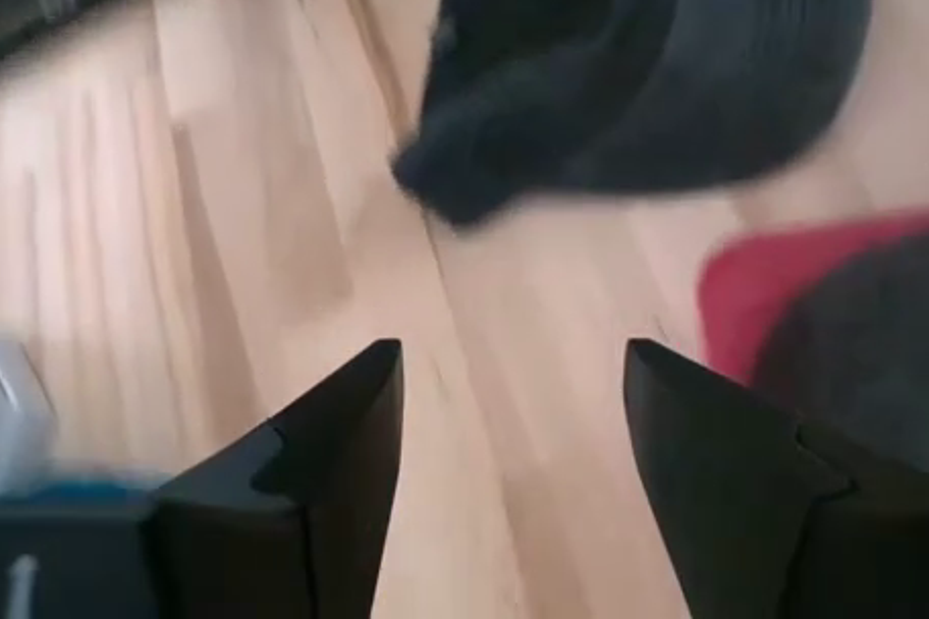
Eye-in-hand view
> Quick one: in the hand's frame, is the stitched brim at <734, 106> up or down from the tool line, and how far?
Up 2.1 centimeters
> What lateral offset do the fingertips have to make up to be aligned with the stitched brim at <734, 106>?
Right 10.7 centimeters
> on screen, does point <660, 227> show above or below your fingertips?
Above
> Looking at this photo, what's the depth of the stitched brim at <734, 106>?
Roughly 28.0 centimeters
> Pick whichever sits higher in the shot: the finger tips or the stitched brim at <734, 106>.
The stitched brim at <734, 106>
